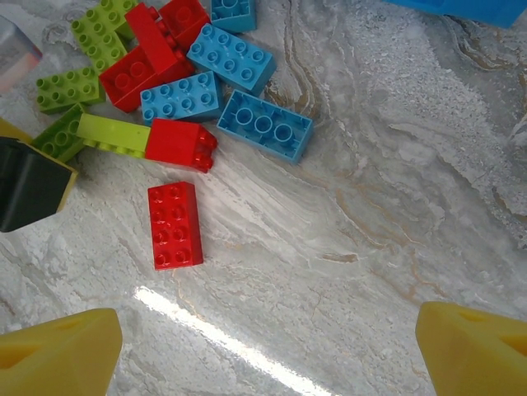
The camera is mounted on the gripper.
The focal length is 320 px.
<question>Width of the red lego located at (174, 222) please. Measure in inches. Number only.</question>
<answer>1.4</answer>
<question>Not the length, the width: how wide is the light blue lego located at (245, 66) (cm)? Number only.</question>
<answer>3.3</answer>
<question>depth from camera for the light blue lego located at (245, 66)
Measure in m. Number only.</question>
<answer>0.244</answer>
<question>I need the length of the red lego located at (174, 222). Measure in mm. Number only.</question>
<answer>62</answer>
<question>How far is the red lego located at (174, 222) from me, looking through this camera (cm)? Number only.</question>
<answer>24.2</answer>
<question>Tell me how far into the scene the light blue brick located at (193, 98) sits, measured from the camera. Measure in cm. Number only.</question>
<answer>25.0</answer>
